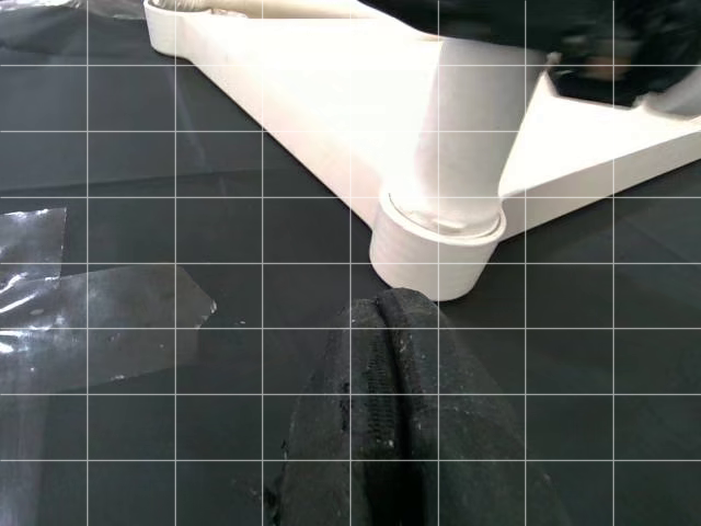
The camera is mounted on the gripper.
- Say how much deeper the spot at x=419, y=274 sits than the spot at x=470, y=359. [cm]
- 11.8 centimetres
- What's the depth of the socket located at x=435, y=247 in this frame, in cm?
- 17.8 centimetres
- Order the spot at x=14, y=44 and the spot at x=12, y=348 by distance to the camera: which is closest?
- the spot at x=12, y=348
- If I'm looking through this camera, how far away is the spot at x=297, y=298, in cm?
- 19.0 centimetres
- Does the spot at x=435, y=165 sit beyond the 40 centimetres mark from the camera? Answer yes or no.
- no
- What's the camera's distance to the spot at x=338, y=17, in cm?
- 43.3 centimetres
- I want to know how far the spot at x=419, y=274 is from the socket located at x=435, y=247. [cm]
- 1.7 centimetres
